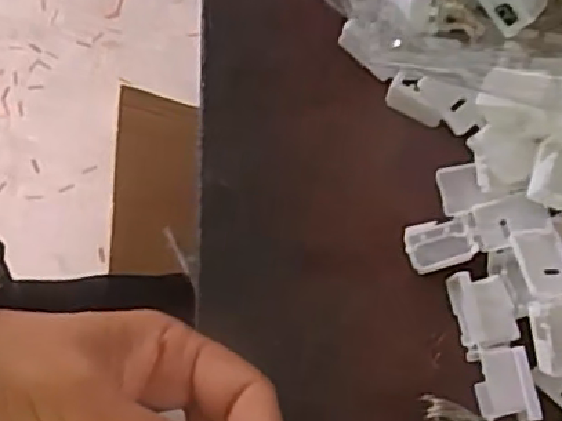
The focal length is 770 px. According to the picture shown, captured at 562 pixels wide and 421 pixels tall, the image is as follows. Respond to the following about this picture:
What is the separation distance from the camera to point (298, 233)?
1.017 ft

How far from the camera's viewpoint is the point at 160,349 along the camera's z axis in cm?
25.6

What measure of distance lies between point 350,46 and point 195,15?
872 mm

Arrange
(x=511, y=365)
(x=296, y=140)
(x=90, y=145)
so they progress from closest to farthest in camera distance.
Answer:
(x=511, y=365)
(x=296, y=140)
(x=90, y=145)

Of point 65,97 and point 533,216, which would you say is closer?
point 533,216

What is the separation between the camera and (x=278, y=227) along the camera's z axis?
310 mm

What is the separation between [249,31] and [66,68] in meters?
0.863

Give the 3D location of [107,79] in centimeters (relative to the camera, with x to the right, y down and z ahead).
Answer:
(-25.2, -19.0, 113.1)

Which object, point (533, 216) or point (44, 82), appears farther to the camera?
point (44, 82)

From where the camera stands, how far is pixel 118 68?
1.136 meters

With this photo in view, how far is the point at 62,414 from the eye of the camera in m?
0.218

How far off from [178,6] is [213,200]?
0.914 m

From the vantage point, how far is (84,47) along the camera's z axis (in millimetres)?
1146

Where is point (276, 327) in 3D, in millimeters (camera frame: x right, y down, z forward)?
(-2, 46, 301)

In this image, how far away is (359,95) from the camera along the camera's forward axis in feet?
1.080

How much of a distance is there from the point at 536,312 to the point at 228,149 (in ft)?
0.446

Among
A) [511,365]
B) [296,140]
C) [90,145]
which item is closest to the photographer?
[511,365]

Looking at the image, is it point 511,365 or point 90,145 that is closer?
point 511,365

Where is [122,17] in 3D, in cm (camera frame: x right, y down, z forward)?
(-23.6, -28.7, 116.2)

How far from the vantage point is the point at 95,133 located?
111.0 cm

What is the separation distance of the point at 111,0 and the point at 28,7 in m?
0.121

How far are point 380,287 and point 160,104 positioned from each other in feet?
1.977

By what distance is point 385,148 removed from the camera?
0.321m
